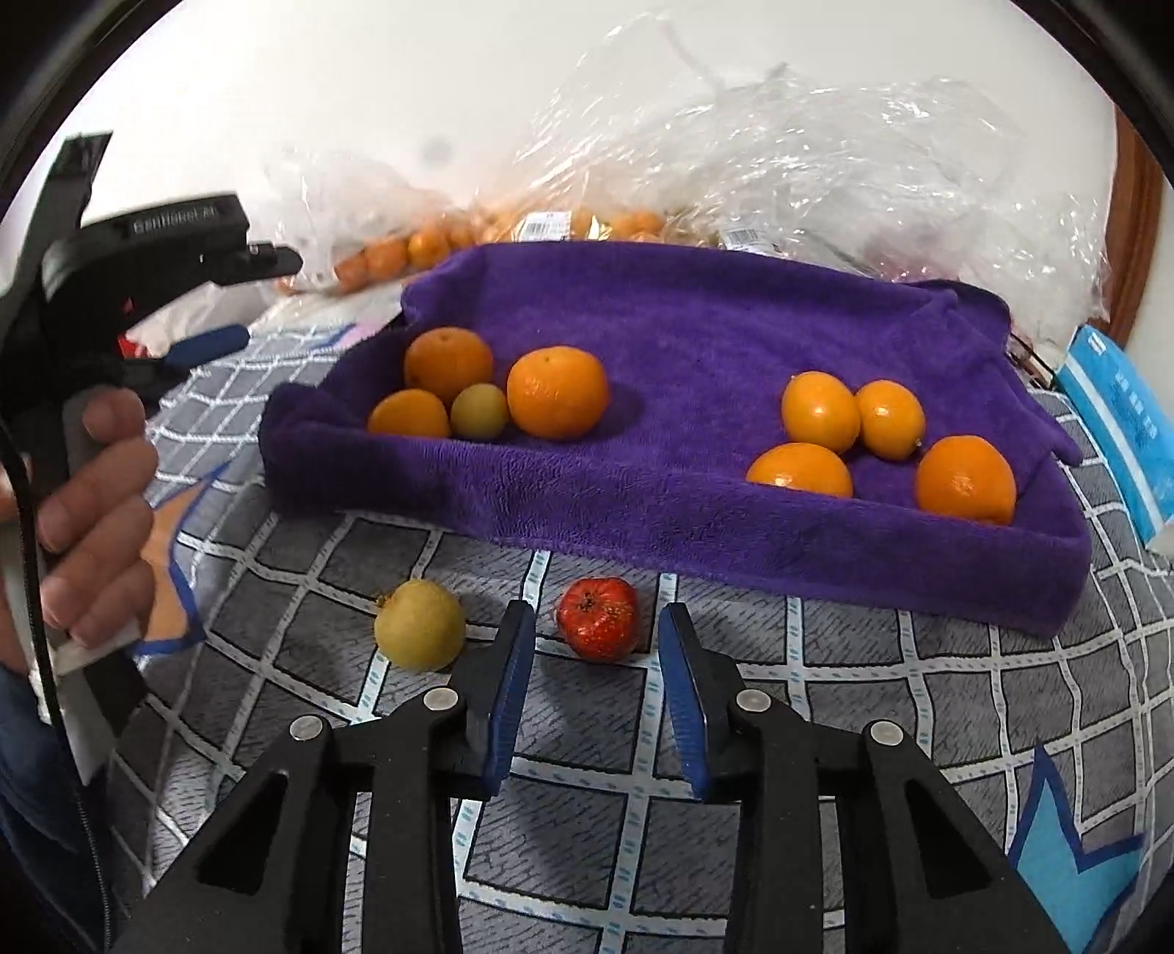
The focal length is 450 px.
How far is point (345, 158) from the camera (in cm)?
24.3
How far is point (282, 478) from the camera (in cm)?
15.7
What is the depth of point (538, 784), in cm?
10.1
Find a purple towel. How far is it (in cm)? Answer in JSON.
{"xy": [734, 529], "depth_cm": 12.3}
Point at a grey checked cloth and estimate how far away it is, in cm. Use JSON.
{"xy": [587, 807], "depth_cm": 9.6}
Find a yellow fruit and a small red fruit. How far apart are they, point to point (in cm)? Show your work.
Yellow fruit: at (420, 624), depth ≈ 11.4 cm
Small red fruit: at (596, 618), depth ≈ 11.5 cm
Gap across the image ≈ 4.8 cm
Depth gap = 11.5 - 11.4 = 0.1 cm
Distance = sqrt(gap across the image^2 + depth gap^2) = sqrt(4.8^2 + 0.1^2) = 4.8 cm
